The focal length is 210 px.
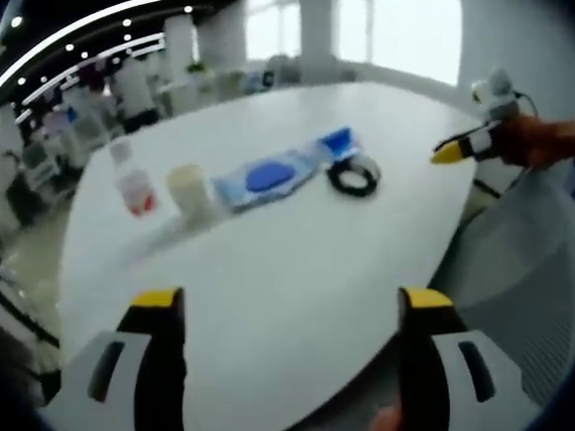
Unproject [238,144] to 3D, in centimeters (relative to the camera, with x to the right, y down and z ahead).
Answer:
(-13.8, -19.6, 56.2)

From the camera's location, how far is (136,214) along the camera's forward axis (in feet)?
0.860

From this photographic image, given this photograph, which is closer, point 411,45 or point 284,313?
point 284,313

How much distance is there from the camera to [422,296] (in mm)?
88

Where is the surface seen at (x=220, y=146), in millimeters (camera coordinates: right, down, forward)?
(-190, -192, 561)

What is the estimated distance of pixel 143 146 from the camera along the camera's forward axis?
0.625 m

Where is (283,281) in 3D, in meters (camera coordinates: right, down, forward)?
(-0.005, 0.083, 0.260)

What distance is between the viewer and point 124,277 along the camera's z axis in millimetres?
251

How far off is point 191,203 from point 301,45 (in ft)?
10.856

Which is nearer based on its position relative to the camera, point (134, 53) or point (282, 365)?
point (282, 365)

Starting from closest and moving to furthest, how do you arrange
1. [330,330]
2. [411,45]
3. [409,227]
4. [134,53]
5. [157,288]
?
[330,330]
[157,288]
[409,227]
[411,45]
[134,53]

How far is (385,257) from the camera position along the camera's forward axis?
0.279 meters

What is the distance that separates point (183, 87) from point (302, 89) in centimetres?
204.5

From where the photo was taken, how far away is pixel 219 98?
8.603 feet

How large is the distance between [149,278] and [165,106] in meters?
2.933

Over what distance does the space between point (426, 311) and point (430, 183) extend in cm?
43.7

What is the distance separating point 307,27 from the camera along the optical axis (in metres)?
2.193

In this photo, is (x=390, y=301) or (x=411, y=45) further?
(x=411, y=45)

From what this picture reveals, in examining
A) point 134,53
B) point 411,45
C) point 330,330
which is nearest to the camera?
point 330,330

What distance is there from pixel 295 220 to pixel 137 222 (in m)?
0.301

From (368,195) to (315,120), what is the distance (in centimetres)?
44.6

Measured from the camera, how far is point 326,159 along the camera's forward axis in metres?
0.472

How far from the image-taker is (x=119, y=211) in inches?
14.28
